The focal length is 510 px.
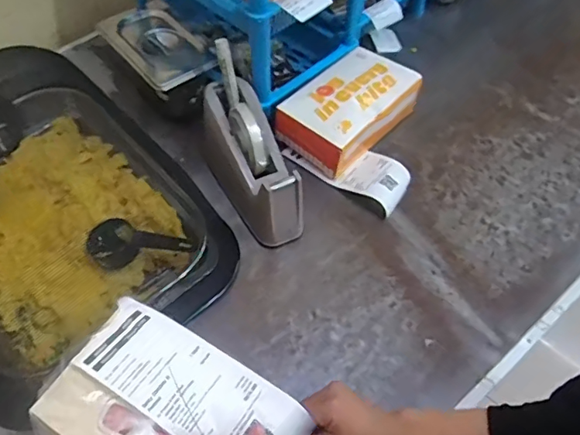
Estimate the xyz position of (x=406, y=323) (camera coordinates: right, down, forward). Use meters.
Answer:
(0.128, 0.117, 0.571)

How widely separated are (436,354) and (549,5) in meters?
0.695

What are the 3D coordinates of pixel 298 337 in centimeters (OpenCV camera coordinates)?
(0.9, 13.2, 56.1)

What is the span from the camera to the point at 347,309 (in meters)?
0.578

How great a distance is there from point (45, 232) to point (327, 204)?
342mm

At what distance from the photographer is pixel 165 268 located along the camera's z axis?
1.948 ft

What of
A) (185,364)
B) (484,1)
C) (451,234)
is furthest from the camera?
(484,1)

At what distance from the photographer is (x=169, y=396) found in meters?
0.396

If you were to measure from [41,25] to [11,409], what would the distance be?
0.593 meters

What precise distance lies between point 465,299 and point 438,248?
7.0cm

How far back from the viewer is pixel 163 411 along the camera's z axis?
38.8 centimetres

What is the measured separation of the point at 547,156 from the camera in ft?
2.286

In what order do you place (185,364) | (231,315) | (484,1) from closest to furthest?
(185,364) < (231,315) < (484,1)

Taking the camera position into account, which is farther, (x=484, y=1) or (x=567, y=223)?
(x=484, y=1)

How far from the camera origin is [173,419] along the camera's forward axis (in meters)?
0.387

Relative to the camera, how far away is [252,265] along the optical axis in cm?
61.8

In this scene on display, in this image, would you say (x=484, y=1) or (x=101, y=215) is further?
(x=484, y=1)

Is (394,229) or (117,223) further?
(394,229)

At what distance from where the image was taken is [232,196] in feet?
2.130

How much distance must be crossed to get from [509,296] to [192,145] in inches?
17.22

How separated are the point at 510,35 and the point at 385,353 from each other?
57.1cm

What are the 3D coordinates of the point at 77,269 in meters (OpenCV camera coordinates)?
(-0.239, 0.059, 0.561)

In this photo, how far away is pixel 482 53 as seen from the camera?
81.8 cm
